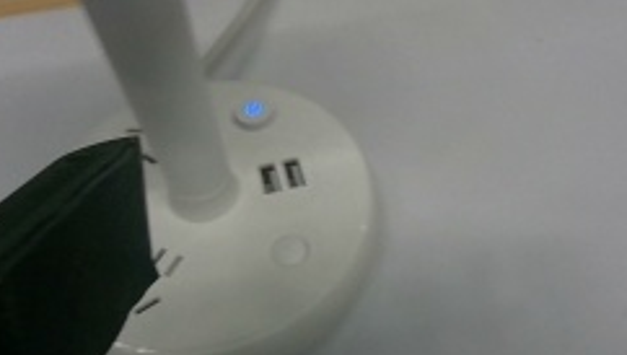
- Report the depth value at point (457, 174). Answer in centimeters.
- About 23.3cm from the camera.
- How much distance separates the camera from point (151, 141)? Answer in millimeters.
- Depth: 169mm.
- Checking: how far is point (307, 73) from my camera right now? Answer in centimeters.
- It's about 27.5cm away.
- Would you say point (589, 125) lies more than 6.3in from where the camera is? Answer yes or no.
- Yes.
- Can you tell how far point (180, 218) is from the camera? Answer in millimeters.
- Approximately 193mm.
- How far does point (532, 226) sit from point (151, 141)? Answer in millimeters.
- Best guess: 144mm.
